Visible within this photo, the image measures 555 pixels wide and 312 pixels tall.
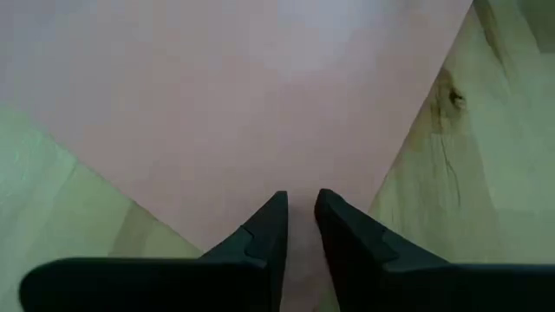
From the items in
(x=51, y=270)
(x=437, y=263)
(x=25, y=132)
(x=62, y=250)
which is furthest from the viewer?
(x=25, y=132)

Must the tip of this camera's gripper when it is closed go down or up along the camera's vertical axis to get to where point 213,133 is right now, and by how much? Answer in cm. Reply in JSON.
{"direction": "up", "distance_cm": 2.9}

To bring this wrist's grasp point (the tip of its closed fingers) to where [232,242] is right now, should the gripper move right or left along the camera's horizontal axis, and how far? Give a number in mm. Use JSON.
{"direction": "left", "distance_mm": 21}

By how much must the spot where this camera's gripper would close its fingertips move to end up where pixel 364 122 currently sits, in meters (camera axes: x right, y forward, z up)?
(0.024, 0.003, 0.034)

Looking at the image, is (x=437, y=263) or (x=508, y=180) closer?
(x=437, y=263)

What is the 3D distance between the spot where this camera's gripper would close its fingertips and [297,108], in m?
0.040

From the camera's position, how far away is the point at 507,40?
0.427 feet

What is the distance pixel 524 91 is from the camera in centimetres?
11.8

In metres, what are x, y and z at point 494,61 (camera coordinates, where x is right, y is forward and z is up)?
(0.097, 0.125, 0.044)

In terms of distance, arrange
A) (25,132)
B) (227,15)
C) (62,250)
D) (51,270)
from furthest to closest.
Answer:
(227,15)
(25,132)
(62,250)
(51,270)

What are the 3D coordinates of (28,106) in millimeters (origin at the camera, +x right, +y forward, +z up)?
(-111, 122, 23)

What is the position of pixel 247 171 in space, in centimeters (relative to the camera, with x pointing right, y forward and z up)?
(-1.2, 10.6, -0.5)

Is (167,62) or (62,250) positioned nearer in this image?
(62,250)

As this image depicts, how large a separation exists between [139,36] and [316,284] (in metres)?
0.136

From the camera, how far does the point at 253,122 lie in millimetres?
114

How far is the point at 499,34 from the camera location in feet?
0.434

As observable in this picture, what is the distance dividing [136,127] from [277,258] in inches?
3.41

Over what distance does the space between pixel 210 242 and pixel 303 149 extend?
48 mm

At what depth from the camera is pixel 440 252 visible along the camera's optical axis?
0.092 m

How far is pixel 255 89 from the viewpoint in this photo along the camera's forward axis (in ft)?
0.397

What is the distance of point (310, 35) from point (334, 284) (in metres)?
0.108

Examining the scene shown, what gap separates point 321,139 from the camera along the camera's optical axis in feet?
0.361

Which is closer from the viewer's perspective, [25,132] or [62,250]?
[62,250]

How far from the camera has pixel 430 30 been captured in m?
0.134

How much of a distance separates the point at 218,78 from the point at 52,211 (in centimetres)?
8.1

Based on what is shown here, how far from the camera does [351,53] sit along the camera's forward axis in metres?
0.128

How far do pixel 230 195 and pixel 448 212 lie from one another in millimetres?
77
